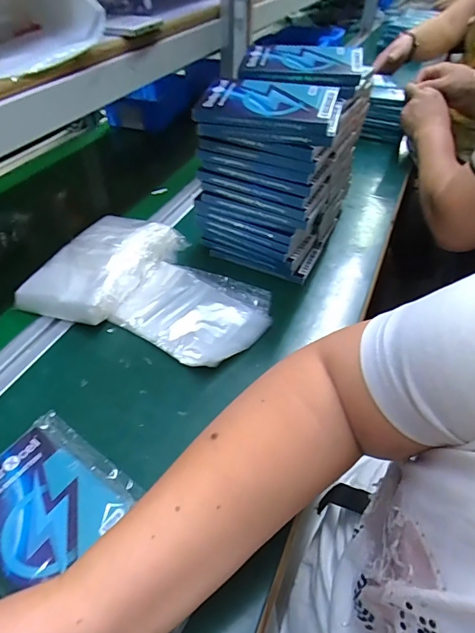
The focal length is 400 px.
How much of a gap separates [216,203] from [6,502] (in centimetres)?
35.8

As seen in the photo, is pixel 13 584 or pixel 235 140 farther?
pixel 235 140

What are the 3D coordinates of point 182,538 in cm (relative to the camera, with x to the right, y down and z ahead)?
(-2.7, 10.9, 19.6)

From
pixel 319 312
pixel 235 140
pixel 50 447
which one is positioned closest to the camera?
pixel 50 447

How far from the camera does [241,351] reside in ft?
1.379

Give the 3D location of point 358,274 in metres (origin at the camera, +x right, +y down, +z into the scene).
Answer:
(0.159, -0.055, 0.523)

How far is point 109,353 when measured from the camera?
0.427 m

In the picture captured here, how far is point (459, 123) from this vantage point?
3.241 feet

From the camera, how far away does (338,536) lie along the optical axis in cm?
36.3

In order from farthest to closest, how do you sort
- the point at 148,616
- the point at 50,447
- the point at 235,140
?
the point at 235,140 → the point at 50,447 → the point at 148,616

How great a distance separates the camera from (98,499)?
11.61 inches

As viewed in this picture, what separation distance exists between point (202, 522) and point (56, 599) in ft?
0.228

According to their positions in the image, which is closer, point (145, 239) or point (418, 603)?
point (418, 603)

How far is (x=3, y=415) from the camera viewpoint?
37.7 centimetres

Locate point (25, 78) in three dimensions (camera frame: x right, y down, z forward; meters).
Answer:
(-0.185, -0.208, 0.349)

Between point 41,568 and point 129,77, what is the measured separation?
0.490 m

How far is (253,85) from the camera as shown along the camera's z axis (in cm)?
41.5

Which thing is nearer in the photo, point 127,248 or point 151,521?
point 151,521

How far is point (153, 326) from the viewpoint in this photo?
1.468 feet

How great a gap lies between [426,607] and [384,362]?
11.5 cm

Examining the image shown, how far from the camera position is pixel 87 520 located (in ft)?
0.938

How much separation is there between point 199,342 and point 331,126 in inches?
9.96

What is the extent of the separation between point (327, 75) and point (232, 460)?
0.399m
